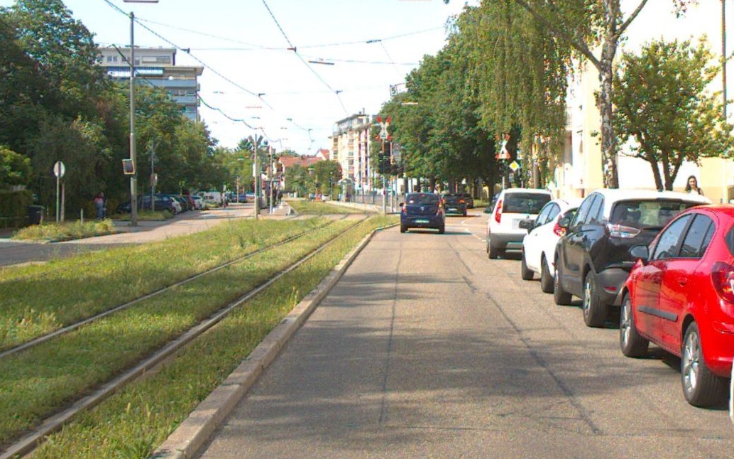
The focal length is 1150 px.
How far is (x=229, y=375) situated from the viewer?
9.44 meters

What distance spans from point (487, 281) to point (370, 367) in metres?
10.4

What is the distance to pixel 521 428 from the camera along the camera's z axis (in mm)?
7544

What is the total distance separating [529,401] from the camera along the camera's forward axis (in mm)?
8605

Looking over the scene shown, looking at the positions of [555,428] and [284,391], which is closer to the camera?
[555,428]

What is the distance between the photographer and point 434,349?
1126 centimetres

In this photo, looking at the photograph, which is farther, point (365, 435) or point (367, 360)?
point (367, 360)

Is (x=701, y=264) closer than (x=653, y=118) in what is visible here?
Yes

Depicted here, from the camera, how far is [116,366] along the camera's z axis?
9959 mm

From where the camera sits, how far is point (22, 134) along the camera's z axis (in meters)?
69.2

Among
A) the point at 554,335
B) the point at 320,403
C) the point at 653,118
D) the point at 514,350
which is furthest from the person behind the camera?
the point at 653,118

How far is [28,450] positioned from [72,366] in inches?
121

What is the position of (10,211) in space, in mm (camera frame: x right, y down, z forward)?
(-15373, -762, 50411)

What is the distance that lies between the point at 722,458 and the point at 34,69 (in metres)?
68.2

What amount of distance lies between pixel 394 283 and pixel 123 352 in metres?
9.15

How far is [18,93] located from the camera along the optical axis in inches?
2807

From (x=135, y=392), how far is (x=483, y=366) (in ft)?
9.96

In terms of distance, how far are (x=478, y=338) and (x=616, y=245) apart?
84.1 inches

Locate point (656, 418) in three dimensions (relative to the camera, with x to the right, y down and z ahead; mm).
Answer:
(2024, 1259, 7952)

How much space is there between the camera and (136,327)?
1259cm

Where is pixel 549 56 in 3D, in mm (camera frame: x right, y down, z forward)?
(6308, -5690, 39183)

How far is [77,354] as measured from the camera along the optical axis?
420 inches

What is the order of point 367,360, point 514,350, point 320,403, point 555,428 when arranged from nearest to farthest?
point 555,428 < point 320,403 < point 367,360 < point 514,350
